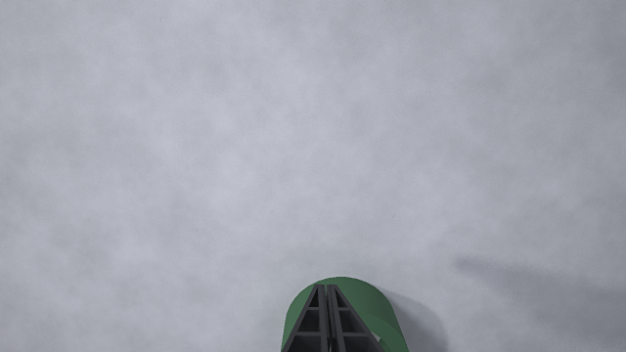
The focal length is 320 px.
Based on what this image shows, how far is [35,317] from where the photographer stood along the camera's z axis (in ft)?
0.960

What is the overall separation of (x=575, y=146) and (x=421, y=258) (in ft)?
0.496

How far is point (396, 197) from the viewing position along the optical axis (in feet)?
0.872

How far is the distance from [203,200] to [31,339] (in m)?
0.216

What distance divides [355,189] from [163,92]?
17.0cm

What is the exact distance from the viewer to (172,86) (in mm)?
250

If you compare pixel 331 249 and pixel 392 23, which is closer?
pixel 392 23

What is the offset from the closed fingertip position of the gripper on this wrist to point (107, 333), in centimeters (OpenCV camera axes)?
(-19.5, 8.9, 14.3)

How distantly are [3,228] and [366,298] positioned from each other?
0.312 m

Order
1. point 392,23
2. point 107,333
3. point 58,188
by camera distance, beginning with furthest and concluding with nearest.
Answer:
point 107,333, point 58,188, point 392,23

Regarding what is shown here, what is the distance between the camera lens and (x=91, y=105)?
25.3 centimetres

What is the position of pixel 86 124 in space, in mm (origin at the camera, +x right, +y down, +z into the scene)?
(-180, -41, 256)

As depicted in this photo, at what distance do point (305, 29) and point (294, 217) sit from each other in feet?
0.484

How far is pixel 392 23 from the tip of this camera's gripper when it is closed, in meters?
0.197

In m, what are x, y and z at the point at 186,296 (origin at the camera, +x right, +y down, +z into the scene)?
(-0.113, 0.108, 0.287)

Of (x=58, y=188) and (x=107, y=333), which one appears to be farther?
(x=107, y=333)

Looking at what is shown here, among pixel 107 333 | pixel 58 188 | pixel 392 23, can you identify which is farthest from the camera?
pixel 107 333

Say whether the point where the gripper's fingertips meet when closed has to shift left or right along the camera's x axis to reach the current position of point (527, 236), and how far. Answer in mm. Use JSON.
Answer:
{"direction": "right", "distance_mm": 175}

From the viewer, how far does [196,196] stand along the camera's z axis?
10.53 inches

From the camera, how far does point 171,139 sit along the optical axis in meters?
0.258

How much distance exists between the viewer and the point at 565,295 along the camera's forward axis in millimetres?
282

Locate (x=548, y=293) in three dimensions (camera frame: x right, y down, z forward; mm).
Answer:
(206, 103, 282)

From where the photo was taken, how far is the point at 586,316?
286 millimetres

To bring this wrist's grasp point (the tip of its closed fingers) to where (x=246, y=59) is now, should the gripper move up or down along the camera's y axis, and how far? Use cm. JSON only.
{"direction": "up", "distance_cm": 14.5}

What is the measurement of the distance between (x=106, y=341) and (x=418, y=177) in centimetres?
31.7

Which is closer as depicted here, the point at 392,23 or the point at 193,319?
the point at 392,23

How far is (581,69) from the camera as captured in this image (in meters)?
0.244
